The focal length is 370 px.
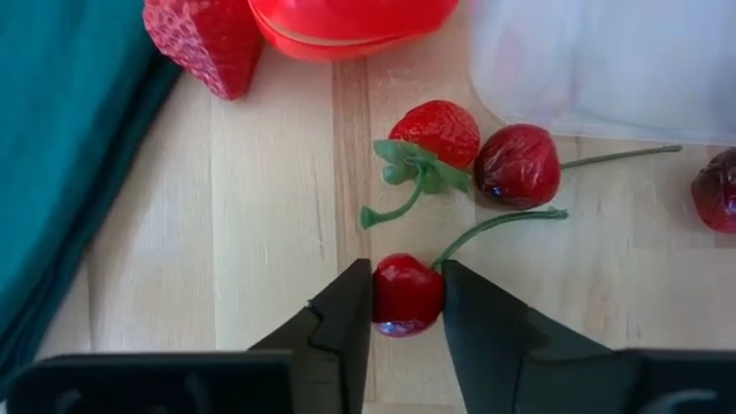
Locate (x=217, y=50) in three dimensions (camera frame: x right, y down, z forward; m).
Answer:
(-0.045, -0.047, 0.108)

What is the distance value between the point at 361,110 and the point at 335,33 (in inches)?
1.37

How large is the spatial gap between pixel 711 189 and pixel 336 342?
0.330ft

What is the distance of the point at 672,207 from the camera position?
10.5 centimetres

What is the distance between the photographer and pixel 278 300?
12.3cm

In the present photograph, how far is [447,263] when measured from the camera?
4.04 inches

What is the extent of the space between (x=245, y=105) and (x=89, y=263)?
0.272 ft

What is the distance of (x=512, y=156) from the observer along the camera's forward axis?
0.317ft

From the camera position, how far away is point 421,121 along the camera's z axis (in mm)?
101

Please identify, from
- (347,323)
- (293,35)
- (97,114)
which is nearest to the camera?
(347,323)

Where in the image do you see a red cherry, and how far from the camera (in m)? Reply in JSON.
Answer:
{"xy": [406, 294], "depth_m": 0.098}

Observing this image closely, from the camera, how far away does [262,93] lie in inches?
4.97

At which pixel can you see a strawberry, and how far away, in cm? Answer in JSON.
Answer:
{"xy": [437, 135], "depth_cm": 9.9}

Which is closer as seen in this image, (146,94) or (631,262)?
(631,262)

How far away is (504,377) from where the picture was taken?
64 mm

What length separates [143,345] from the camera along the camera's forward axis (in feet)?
0.43

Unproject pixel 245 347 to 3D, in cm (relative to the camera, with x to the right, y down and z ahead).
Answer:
(-4.2, 4.6, 12.5)

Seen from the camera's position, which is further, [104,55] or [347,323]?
[104,55]

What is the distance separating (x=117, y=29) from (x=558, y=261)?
15.9cm

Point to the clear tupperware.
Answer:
[598,58]

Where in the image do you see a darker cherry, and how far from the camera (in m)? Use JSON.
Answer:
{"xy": [518, 166], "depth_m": 0.096}
